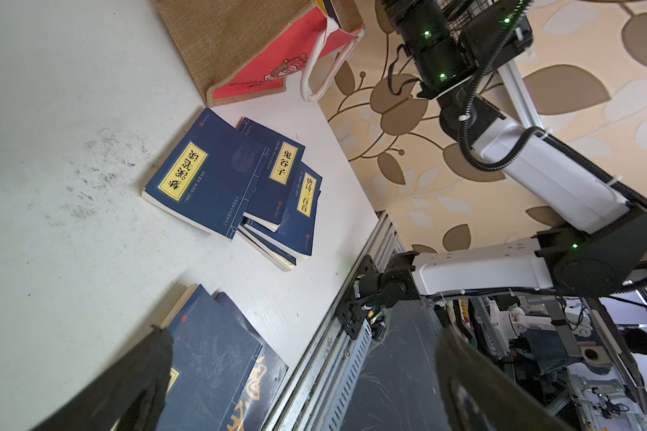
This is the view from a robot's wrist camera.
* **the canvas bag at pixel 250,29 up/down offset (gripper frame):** 11.2 cm up
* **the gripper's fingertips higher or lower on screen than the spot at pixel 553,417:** higher
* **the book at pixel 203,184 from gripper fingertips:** 32.8 cm
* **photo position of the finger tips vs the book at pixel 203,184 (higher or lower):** lower
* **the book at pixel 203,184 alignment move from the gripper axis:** 14.5 cm left / 7.6 cm down
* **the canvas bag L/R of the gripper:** left
